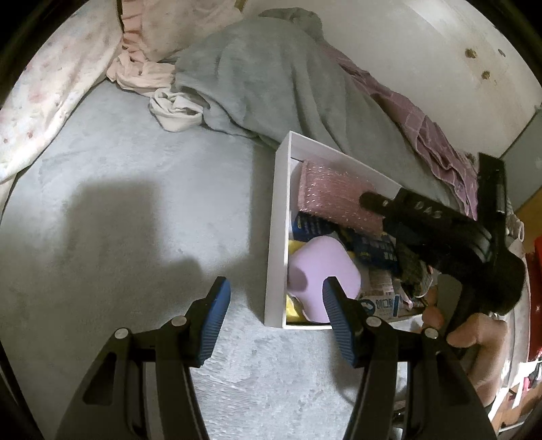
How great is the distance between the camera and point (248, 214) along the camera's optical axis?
0.679 ft

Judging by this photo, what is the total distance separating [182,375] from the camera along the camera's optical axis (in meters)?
0.05

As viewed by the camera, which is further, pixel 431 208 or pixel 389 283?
pixel 389 283

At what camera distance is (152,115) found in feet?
0.75

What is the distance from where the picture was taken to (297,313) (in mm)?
150

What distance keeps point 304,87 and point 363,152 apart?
124 millimetres

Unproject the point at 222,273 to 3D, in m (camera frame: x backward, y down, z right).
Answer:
(-0.166, 0.039, -0.043)

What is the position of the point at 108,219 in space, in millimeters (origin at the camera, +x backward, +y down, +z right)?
(-145, -7, -152)

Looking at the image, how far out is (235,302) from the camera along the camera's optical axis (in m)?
0.16

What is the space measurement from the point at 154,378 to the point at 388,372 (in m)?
0.15

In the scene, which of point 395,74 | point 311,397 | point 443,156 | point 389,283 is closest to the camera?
point 311,397

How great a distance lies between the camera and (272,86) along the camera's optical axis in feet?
0.69

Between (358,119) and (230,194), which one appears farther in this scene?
(358,119)

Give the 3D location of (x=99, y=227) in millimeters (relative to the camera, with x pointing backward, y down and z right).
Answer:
(-137, 1, -157)

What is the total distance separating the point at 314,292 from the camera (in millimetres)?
143

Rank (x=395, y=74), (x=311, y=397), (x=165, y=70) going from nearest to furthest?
(x=311, y=397), (x=165, y=70), (x=395, y=74)

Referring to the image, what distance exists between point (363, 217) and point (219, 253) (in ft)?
0.50

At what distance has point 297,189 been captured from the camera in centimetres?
22.4

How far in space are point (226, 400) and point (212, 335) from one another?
8.9 centimetres

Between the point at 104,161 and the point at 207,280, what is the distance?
0.595 feet

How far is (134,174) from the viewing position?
0.18 meters

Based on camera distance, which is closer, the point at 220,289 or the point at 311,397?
the point at 220,289

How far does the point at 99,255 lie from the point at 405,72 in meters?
1.28
